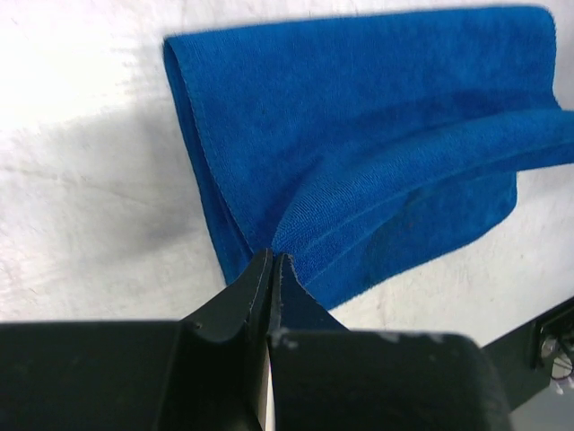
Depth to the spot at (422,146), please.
20.7 centimeters
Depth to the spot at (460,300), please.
34.4 centimeters
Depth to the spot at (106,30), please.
16.5 centimeters
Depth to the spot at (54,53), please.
15.9 centimeters
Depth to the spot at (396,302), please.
30.3 centimeters
